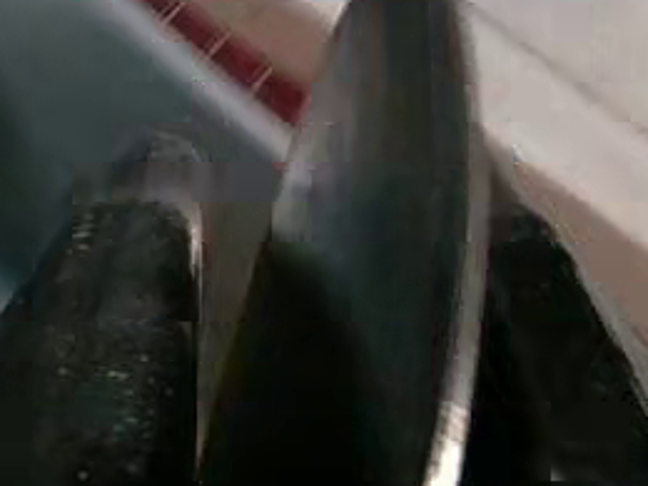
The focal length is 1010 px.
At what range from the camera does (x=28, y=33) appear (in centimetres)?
32.9

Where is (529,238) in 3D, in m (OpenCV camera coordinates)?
(0.015, -0.001, 0.076)

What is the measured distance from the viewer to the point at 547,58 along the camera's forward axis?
15.27 inches

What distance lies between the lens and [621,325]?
0.07 metres

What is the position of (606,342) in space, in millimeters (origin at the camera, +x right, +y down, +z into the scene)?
(18, 6, 69)

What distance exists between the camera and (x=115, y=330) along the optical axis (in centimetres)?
6.4

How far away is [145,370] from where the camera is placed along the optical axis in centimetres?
6.2

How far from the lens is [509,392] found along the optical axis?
0.216ft

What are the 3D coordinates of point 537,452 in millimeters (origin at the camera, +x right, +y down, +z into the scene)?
(12, 12, 63)

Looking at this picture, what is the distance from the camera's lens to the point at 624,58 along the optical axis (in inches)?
15.05

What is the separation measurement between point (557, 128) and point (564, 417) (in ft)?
1.14

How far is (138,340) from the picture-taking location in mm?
64

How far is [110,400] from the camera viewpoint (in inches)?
2.36
